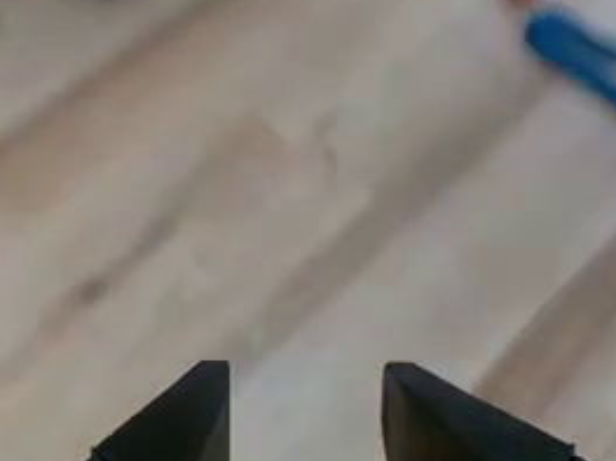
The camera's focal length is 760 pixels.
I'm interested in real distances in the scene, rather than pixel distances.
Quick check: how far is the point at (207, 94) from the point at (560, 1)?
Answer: I get 215 mm.
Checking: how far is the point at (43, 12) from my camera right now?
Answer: 377 mm or so.
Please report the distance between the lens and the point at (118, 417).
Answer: It's roughly 336 mm from the lens.
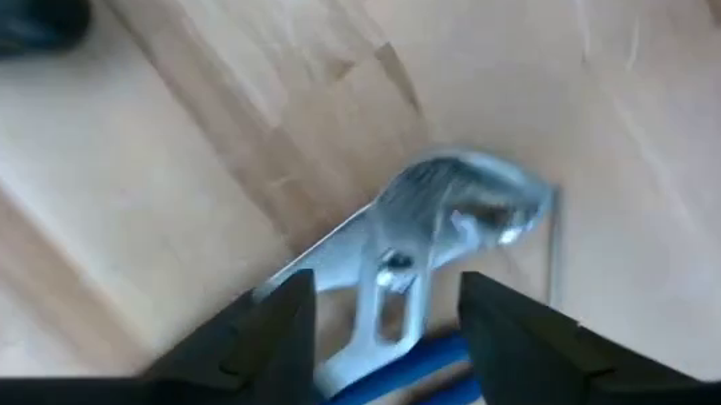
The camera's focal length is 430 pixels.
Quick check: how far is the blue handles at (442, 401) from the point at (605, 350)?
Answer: I get 96 mm.
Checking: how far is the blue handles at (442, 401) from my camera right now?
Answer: 149 mm or so.
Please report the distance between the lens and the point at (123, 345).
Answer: It's roughly 153 mm from the lens.
